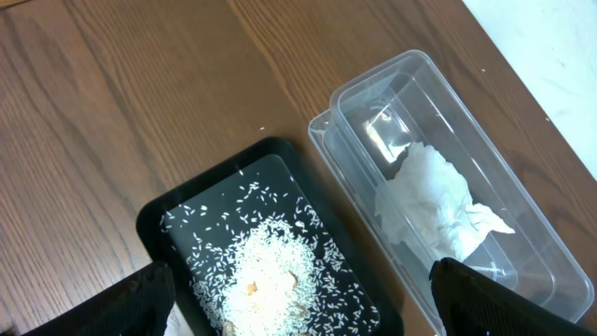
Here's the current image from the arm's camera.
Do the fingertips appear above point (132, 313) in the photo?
Yes.
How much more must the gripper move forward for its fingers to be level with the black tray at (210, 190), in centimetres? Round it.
Around 25 centimetres.
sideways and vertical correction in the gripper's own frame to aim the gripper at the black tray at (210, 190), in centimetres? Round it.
Left by 11 centimetres, down by 11 centimetres.
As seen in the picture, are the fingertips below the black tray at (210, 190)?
Yes.
